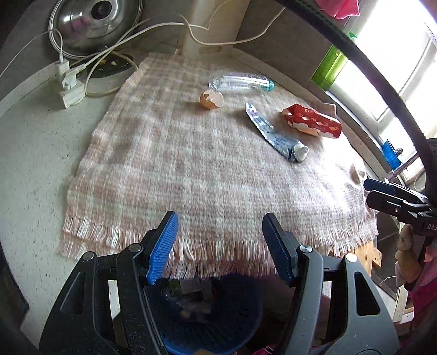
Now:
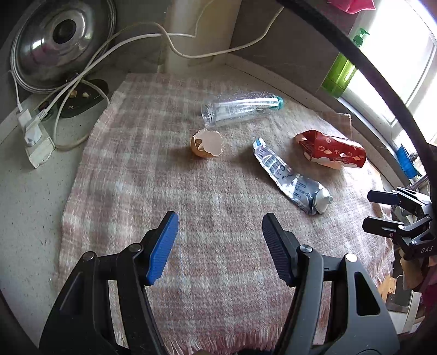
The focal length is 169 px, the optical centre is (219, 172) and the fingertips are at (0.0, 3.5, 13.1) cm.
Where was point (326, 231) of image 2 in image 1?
[304, 173]
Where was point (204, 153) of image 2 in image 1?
[209, 103]
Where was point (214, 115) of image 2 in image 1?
[218, 86]
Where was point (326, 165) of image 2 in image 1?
[305, 131]
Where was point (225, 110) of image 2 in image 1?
[226, 85]
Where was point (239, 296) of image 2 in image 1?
[230, 200]
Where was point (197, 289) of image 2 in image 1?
[196, 187]
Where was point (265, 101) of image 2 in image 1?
[259, 81]
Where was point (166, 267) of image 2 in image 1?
[173, 169]
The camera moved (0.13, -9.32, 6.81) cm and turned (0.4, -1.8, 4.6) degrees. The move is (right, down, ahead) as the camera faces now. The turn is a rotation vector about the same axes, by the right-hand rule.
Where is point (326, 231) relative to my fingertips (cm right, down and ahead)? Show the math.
Match in image 1: (304, 173)
Lens distortion: too large to triangulate
Depth ≈ 19.7 cm
Right of the camera ≈ 15.5 cm
Down from the camera ≈ 8.4 cm
From the fingertips = (right, down, depth) - fingertips = (15.5, 8.4, 19.7) - (0.0, 3.5, 13.1) = (15.5, 4.9, 6.6) cm
If I closed now, would that point be between the fingertips? no
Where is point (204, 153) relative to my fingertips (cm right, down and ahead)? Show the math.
Match in image 1: (209, 103)
Lens distortion: too large to triangulate
Depth ≈ 21.3 cm
Right of the camera = (x - centre x) * depth / focal length = (204 - 219) * 21.3 / 169 = -1.9 cm
Down from the camera = (y - centre y) * depth / focal length = (153 - 172) * 21.3 / 169 = -2.4 cm
From the fingertips = (right, down, depth) - fingertips = (-1.9, -2.4, 21.3) - (0.0, 3.5, 13.1) = (-1.9, -5.9, 8.2) cm
If I closed now, would that point be between the fingertips? no
